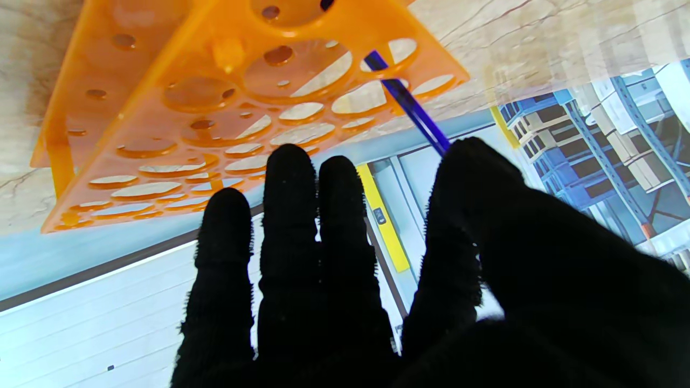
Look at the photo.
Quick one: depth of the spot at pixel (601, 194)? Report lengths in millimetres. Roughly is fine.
392 mm

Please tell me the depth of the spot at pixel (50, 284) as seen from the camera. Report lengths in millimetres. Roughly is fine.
332 mm

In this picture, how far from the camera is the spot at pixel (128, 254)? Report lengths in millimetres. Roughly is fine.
345 mm

